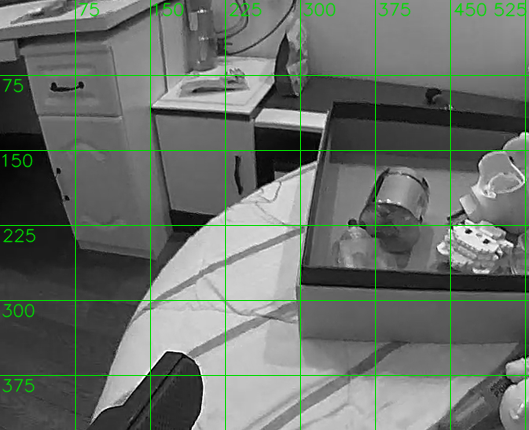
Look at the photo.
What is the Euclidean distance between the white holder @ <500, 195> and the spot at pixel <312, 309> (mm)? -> ~167 mm.
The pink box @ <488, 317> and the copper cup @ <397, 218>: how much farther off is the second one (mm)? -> ~67 mm.
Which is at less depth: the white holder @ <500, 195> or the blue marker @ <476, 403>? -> The blue marker.
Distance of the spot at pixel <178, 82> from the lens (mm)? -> ~1413 mm.
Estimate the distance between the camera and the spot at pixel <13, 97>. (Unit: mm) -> ~1925 mm.
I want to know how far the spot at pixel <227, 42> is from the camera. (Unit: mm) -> ~1506 mm.
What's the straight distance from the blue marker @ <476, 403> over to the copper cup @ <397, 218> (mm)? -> ~143 mm.
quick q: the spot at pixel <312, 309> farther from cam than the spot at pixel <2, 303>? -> No.
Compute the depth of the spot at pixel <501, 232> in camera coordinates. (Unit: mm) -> ~324 mm.
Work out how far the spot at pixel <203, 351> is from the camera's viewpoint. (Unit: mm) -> ~290 mm.
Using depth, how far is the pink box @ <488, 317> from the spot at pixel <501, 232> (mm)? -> ~88 mm.
